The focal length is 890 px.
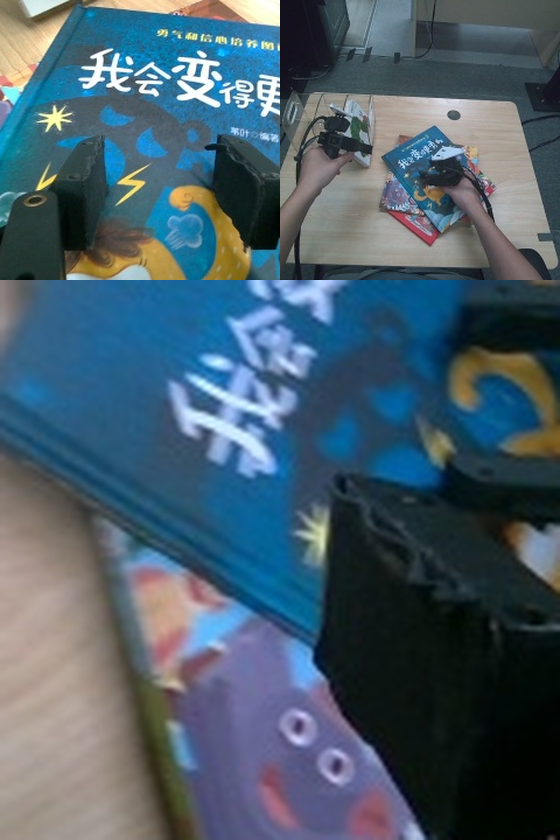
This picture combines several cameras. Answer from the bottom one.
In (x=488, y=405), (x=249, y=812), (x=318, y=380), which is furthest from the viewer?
(x=488, y=405)

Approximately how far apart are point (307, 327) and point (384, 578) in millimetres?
186

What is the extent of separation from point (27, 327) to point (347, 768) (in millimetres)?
146

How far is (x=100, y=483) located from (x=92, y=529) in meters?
0.029

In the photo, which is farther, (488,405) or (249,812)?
(488,405)

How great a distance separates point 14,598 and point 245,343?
0.313 ft

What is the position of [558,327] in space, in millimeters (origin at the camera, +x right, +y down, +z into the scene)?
(77, -68, 285)

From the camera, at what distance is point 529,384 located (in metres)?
0.312

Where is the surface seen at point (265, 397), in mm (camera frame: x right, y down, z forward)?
(-5, -45, 253)

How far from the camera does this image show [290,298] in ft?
0.871

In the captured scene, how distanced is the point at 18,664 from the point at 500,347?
176 mm

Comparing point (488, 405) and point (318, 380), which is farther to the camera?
point (488, 405)

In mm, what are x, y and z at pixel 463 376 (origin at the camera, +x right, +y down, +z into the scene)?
(54, -57, 297)

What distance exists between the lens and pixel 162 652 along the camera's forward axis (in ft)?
0.756

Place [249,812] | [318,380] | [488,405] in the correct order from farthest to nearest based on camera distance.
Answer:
1. [488,405]
2. [318,380]
3. [249,812]

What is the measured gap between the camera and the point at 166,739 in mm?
230

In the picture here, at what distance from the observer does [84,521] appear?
0.246 meters

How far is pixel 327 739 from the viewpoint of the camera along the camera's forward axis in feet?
0.835

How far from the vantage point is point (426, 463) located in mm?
282

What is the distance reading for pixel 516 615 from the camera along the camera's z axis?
8.1 cm

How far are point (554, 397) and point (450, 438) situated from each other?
49 millimetres

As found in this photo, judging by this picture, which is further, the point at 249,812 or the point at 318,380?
the point at 318,380

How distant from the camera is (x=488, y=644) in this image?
79mm
